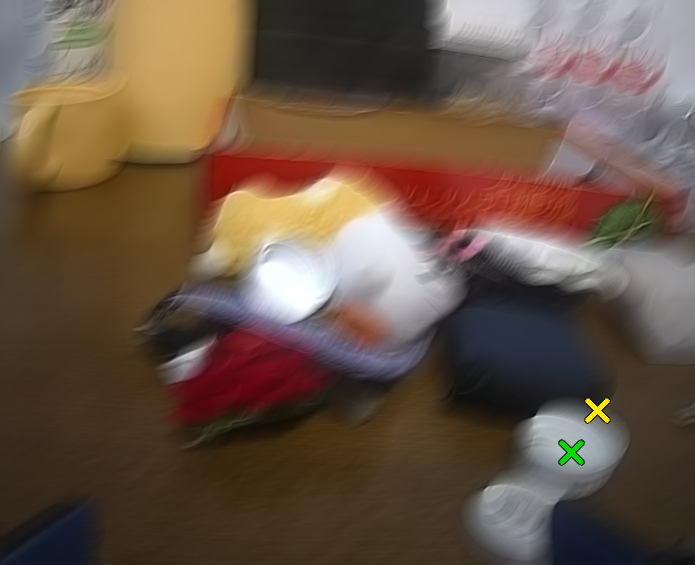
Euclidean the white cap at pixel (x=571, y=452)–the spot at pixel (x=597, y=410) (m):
0.041
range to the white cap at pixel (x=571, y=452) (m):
0.269
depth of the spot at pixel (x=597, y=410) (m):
0.302
